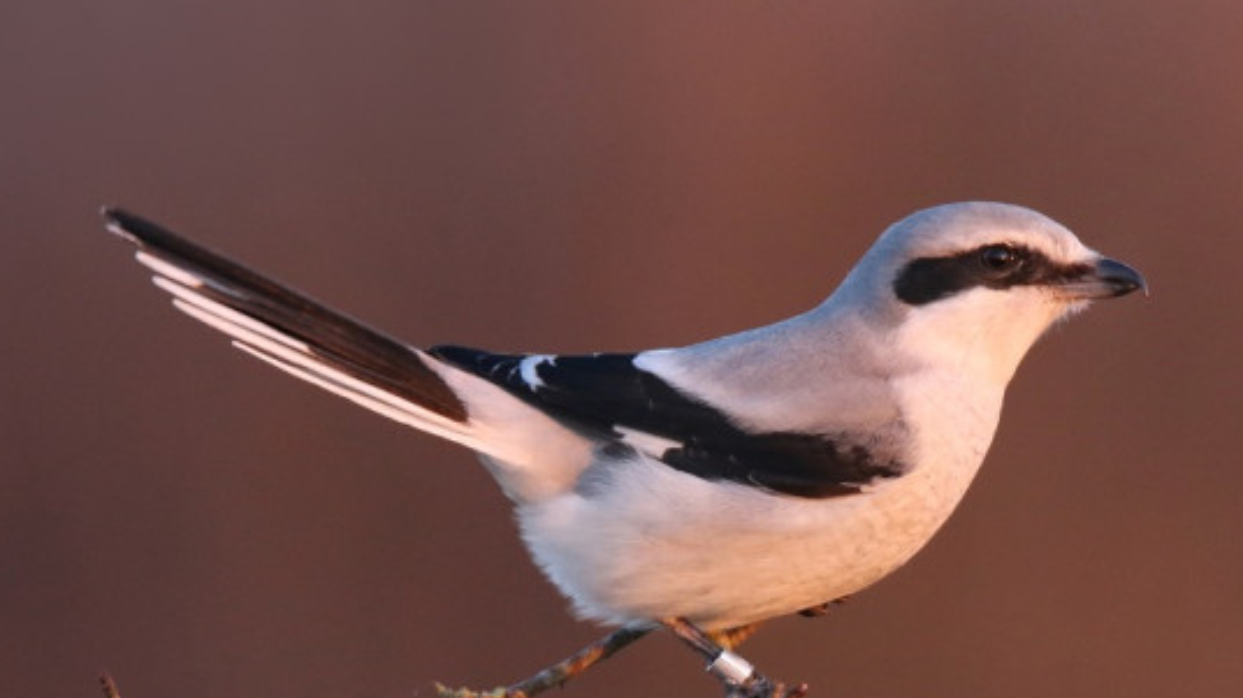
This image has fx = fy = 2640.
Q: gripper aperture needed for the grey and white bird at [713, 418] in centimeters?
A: 7.6
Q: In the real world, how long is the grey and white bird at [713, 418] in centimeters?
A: 24.6
